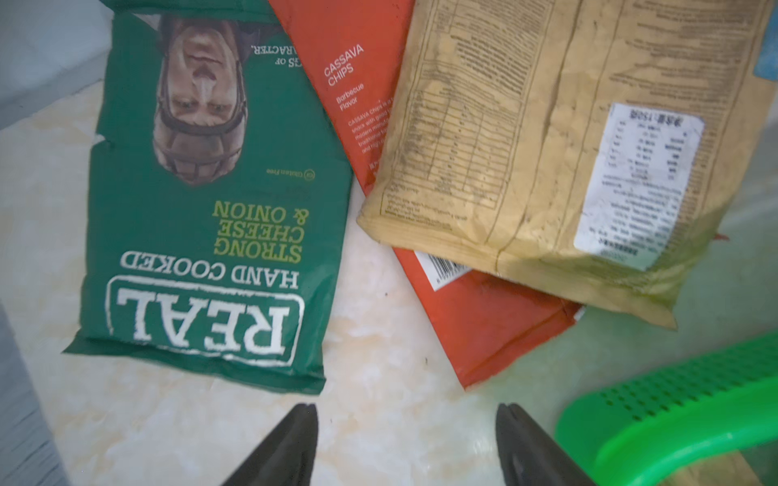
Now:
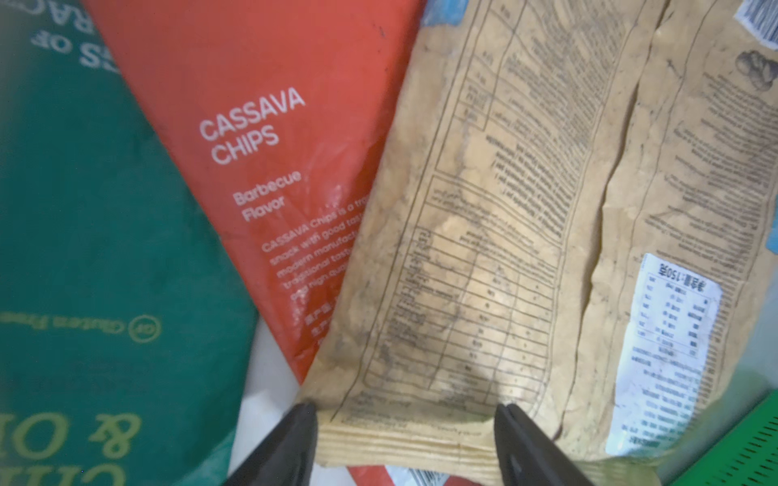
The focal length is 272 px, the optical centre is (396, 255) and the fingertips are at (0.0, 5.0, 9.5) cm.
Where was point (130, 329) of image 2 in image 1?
[304, 175]
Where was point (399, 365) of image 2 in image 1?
[409, 165]
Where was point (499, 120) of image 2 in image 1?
[459, 26]
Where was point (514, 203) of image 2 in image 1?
[474, 70]
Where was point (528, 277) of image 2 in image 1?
[490, 116]
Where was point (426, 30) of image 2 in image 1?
out of view
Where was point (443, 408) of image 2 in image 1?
[438, 193]
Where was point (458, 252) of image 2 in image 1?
[438, 100]
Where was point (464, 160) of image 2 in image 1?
[438, 50]
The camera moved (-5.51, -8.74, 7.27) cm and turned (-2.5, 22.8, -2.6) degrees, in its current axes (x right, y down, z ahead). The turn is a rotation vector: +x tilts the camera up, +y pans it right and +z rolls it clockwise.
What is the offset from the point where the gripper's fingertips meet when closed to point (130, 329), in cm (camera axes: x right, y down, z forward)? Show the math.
In image 1: (304, 175)
Lens distortion: small, but non-square pixels can throw off triangulation
Estimated depth ≈ 8.0 cm
Right of the camera ≈ -7.9 cm
Down from the camera ≈ 2.0 cm
From the fingertips = (right, down, depth) - fingertips = (-7.9, 2.0, 8.0) - (0.0, 5.0, 9.5) = (-7.9, -3.0, -1.5) cm
Between the fingers? no
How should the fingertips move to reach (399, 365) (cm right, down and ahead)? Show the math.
In image 1: (409, 165)
Lens distortion: small, but non-square pixels can throw off triangulation
Estimated depth ≈ 8.8 cm
Right of the camera ≈ 0.1 cm
Down from the camera ≈ 3.3 cm
From the fingertips = (right, down, depth) - fingertips = (0.1, 3.3, 8.8) - (0.0, 5.0, 9.5) = (0.1, -1.7, -0.7) cm
Between the fingers? no
